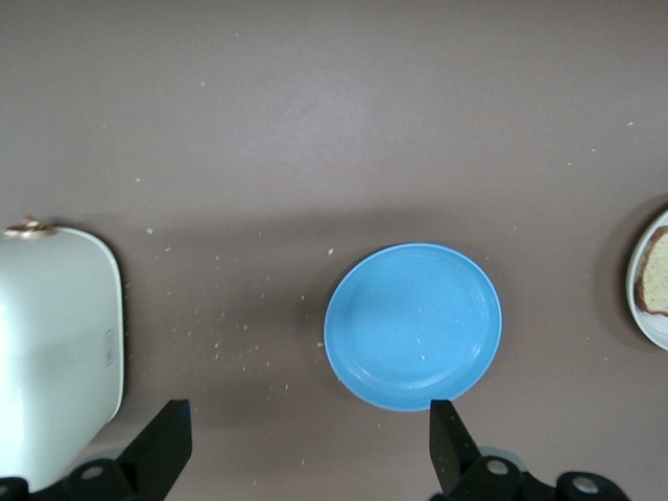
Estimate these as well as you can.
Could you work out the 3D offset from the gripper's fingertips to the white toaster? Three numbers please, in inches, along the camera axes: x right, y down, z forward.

[-8.8, -1.0, 6.9]

